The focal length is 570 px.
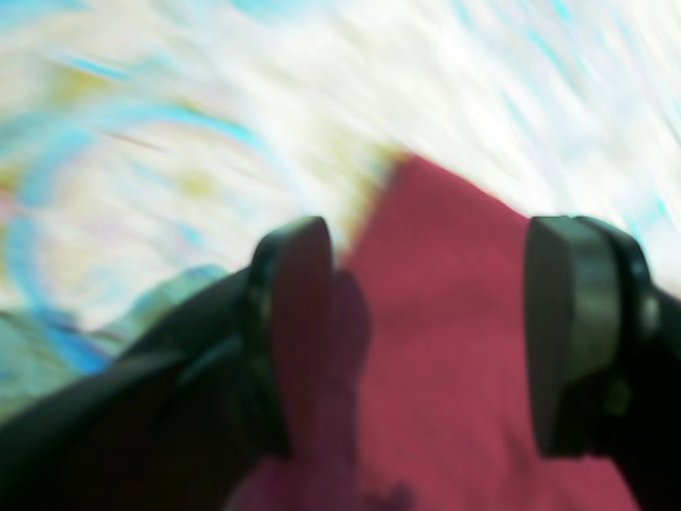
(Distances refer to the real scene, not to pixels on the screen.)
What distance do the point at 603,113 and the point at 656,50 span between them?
48 millimetres

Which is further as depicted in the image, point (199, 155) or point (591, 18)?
point (591, 18)

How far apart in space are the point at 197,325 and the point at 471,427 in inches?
5.52

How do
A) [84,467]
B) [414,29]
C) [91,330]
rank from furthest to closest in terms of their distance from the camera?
[414,29], [91,330], [84,467]

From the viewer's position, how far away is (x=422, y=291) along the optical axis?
8.05 inches

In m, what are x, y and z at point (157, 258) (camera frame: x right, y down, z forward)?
(-0.055, 0.001, 0.190)

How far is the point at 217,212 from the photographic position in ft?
0.643

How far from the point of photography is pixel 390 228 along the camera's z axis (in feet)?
0.683

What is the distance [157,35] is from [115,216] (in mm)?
60

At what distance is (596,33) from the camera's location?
24.2cm

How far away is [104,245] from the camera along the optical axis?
0.187 meters

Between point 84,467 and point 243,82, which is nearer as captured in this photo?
point 84,467

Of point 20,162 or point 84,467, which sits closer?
point 84,467

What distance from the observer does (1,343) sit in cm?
17.8

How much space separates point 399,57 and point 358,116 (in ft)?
0.097

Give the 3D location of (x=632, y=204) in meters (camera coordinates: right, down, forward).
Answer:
(0.130, -0.023, 0.236)

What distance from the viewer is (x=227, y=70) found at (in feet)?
0.665

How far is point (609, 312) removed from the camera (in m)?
0.077

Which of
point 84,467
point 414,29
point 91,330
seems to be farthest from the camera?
point 414,29

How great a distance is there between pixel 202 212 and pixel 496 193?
0.109 meters

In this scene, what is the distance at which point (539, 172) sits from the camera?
8.91 inches

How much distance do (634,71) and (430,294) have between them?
0.485 ft

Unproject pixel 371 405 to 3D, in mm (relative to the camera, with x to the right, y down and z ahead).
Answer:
(12, 53, 198)
